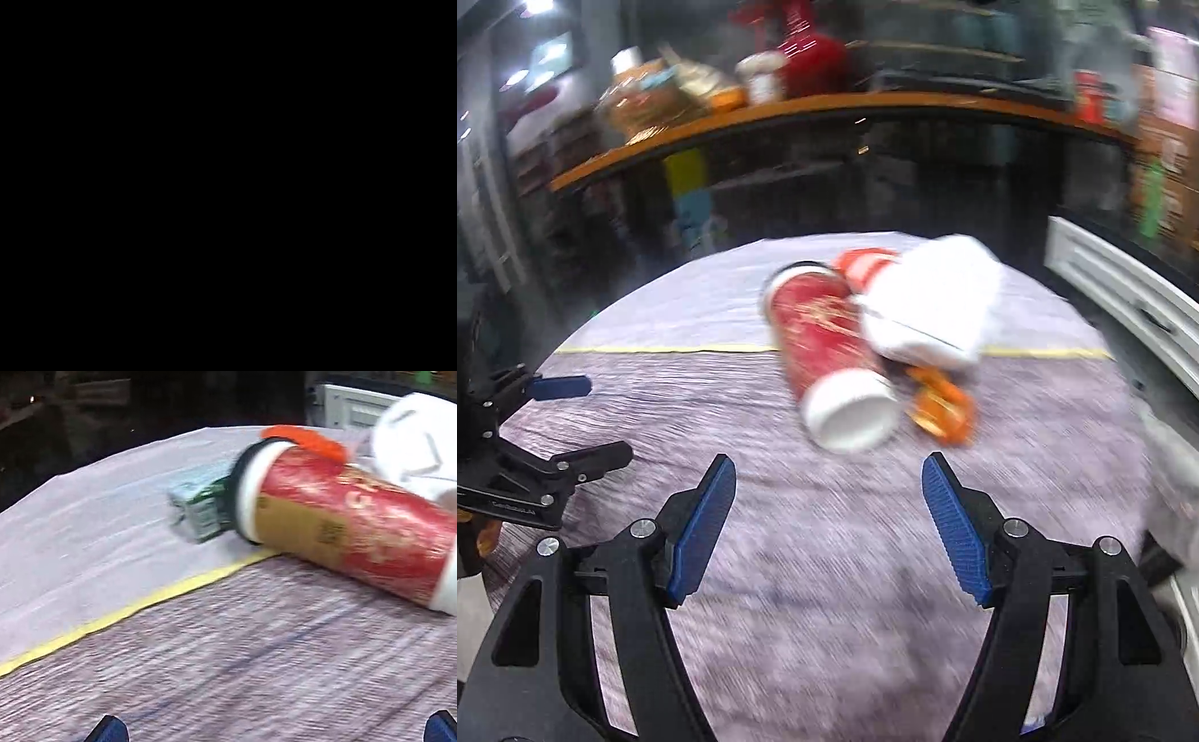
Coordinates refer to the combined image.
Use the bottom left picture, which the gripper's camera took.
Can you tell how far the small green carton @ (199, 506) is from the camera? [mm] 309 millimetres
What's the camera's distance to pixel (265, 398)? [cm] 154.0 centimetres
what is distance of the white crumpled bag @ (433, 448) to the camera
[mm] 257 millimetres
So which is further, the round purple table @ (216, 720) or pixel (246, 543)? pixel (246, 543)
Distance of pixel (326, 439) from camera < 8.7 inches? no
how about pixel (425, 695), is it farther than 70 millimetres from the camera yes
